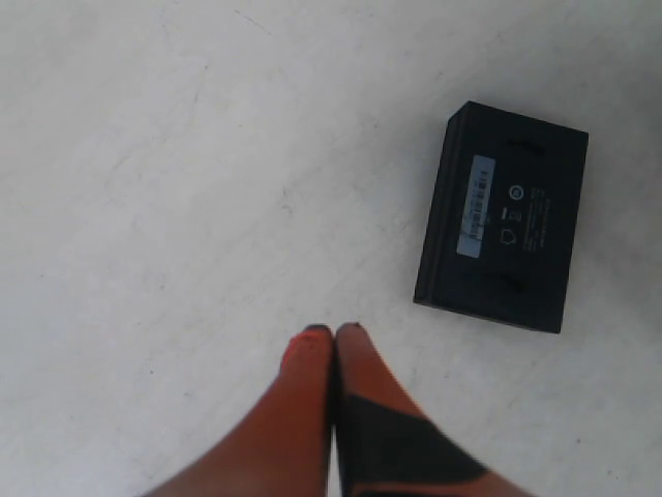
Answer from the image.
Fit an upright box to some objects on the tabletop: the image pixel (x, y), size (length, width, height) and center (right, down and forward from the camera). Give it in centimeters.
1. black rectangular battery: [499, 242], [8.0, 5.4, 2.3], [6.7, -1.2, 20.8] cm

